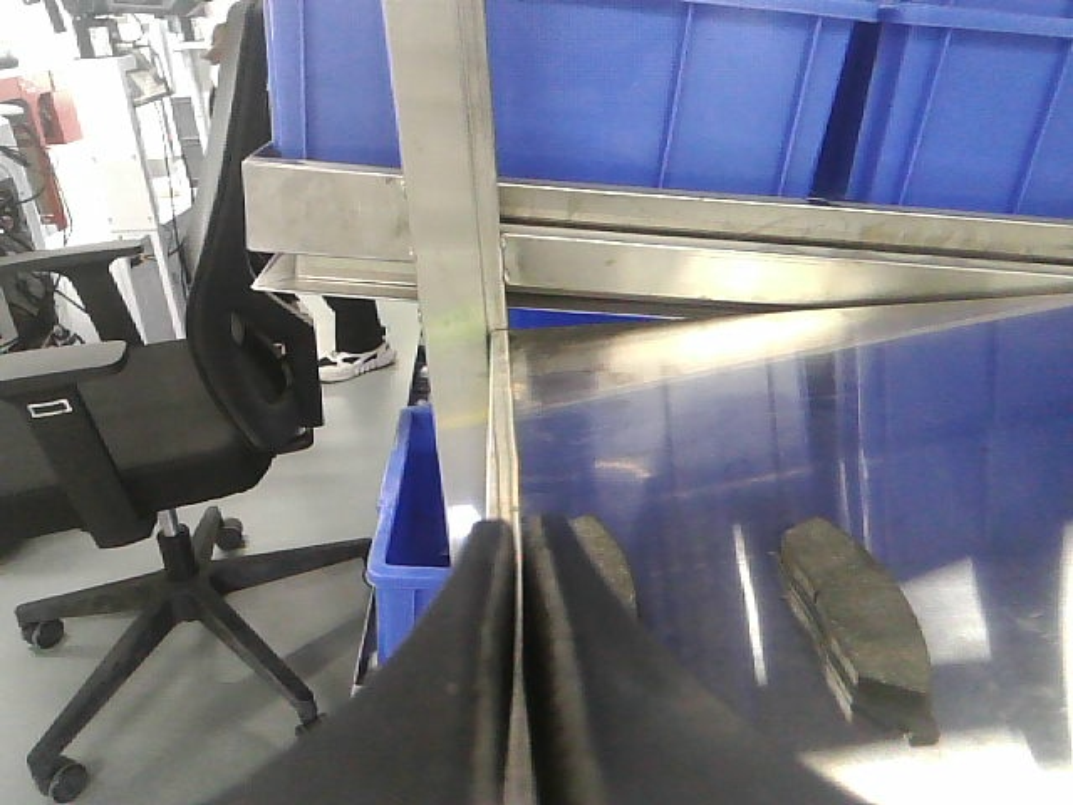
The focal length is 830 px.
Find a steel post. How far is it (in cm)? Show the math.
Location: (445, 166)
Edge pixels: (417, 276), (502, 268)
Span in the image = sqrt((502 - 417)^2 + (276 - 268)^2) = 85 px
Actual span ≈ 6.1 cm
Depth = focal length * actual span / span in the image = 830 * 6.1 / 85 = 59.6 cm
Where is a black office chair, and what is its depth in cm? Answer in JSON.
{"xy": [151, 403], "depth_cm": 118.0}
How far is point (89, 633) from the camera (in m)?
1.455
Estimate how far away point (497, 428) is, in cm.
48.4
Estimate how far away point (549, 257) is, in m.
0.605
